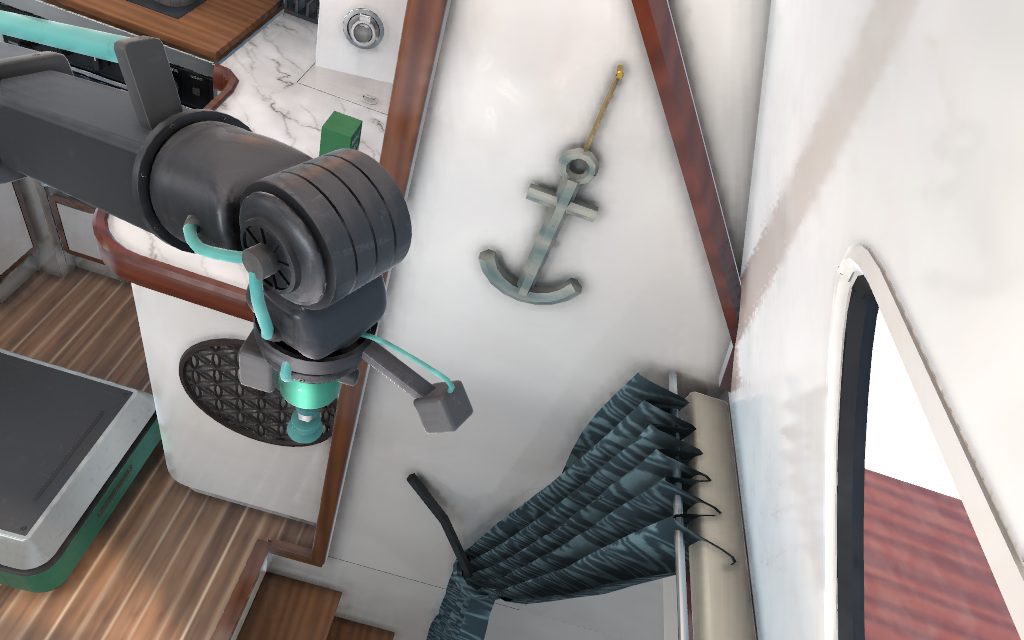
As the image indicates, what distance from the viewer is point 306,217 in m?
0.28

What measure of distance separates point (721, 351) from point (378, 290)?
2.290 feet

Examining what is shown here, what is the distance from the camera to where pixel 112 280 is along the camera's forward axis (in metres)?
2.06

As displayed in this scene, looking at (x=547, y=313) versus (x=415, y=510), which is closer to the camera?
(x=547, y=313)

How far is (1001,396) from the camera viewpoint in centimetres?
21.1

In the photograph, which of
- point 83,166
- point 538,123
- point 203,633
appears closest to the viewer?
point 83,166

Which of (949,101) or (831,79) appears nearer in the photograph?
(949,101)

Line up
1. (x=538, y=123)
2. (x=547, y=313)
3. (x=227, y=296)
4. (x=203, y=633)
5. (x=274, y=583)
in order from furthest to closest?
(x=274, y=583)
(x=203, y=633)
(x=227, y=296)
(x=547, y=313)
(x=538, y=123)

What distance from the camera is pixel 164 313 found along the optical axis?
3.717ft

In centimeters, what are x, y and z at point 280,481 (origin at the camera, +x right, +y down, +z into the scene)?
(-56.2, 39.2, 151.3)

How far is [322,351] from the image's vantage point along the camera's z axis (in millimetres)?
335

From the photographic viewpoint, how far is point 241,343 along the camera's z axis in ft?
3.76

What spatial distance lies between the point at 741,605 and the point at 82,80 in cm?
82.2

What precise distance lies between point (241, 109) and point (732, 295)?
1.11 m

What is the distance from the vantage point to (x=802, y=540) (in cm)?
49.8

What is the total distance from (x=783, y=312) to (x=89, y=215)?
1.96 m

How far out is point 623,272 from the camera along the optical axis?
0.86 meters

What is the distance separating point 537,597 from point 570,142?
79.2 cm

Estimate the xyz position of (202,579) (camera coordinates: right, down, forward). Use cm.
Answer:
(-77.5, 65.0, 155.9)

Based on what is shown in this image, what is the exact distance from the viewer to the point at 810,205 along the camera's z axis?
1.510ft

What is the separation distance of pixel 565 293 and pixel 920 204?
605mm

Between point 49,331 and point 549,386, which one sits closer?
point 549,386

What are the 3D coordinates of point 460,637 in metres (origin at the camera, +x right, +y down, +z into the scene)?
(-0.123, 0.759, 1.490)
